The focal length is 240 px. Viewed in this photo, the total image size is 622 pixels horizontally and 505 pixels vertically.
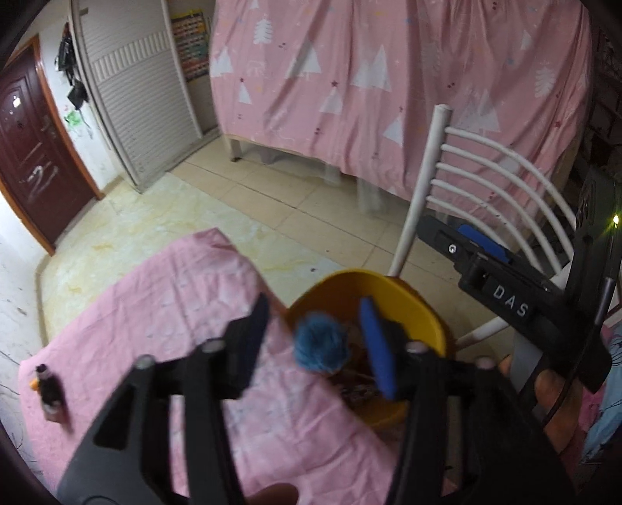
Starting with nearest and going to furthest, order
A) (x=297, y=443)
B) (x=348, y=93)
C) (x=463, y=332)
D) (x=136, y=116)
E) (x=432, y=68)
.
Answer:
1. (x=297, y=443)
2. (x=432, y=68)
3. (x=463, y=332)
4. (x=348, y=93)
5. (x=136, y=116)

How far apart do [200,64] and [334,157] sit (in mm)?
1627

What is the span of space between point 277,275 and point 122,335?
0.922 m

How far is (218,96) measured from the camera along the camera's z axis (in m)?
1.277

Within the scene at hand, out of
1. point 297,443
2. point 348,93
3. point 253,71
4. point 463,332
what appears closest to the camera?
point 297,443

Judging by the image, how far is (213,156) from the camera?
1.805 meters

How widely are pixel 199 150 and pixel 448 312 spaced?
227.1 centimetres

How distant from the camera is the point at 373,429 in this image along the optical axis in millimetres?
220

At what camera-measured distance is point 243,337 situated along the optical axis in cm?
8.2

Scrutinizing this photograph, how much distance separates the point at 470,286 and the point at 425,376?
59 mm

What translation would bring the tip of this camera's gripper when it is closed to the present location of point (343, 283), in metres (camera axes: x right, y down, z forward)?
(0.046, 0.027, 0.250)

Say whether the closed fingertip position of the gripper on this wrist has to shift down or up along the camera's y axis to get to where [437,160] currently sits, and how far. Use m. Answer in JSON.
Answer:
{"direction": "up", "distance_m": 0.184}

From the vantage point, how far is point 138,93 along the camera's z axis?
1151 millimetres

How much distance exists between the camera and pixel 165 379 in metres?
0.062

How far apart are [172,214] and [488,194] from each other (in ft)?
5.961

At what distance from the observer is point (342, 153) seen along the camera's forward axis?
1.122 m

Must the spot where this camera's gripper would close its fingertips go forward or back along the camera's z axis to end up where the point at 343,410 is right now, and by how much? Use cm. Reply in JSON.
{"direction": "forward", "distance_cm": 3.1}

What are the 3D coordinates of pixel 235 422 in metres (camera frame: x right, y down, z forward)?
(-0.066, 0.147, 0.151)

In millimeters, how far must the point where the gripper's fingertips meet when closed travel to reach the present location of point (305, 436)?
115

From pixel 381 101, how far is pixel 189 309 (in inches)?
41.19

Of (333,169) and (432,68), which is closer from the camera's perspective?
(432,68)

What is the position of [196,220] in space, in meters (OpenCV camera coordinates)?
(-0.743, -0.157, 1.368)

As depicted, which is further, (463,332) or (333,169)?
(333,169)

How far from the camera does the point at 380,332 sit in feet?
0.286

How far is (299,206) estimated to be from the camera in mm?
1374

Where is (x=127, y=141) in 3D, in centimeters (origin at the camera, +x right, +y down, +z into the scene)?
(-143.9, -79.9, 129.0)

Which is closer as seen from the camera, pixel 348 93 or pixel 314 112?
pixel 348 93
